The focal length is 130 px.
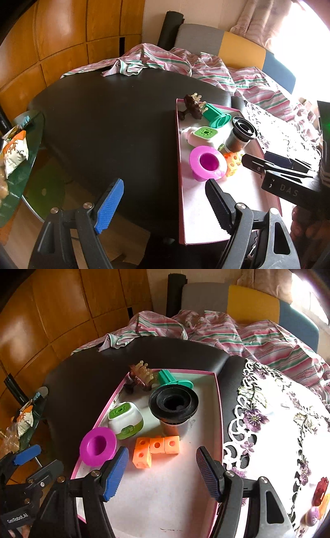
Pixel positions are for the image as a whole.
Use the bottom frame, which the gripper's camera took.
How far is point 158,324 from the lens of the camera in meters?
0.554

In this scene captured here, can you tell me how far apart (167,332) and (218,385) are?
0.453 meters

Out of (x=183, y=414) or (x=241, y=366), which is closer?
(x=183, y=414)

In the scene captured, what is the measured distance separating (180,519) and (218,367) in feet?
1.148

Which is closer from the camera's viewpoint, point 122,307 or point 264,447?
point 264,447

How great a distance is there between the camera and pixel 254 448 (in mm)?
159

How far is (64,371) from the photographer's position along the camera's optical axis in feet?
1.530

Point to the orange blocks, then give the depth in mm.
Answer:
(156,449), 161 mm

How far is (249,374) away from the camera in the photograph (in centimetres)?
27.1

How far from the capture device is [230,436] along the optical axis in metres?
0.178

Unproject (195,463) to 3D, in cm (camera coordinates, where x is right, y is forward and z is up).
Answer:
(4.5, 16.0, -6.8)

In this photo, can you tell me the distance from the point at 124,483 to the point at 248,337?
73.2cm

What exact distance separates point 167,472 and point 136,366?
0.634ft

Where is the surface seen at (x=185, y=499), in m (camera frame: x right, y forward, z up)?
(0.030, 0.131, -0.108)

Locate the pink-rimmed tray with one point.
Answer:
(218, 401)

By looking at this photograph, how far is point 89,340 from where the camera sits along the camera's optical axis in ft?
2.519

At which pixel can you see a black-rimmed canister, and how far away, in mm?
(173, 404), 159 mm

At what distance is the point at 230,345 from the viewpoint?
0.441 m

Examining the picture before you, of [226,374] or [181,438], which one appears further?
[226,374]

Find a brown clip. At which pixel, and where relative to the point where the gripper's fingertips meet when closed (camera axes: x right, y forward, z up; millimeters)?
[141,376], offset (-39, 95, 104)

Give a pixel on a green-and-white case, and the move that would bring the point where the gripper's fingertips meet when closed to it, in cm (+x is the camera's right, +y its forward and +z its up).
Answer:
(125, 419), offset (-4.9, 3.2, 2.8)

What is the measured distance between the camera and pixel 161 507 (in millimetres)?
129

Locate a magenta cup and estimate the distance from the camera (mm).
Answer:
(97, 445), 155 mm
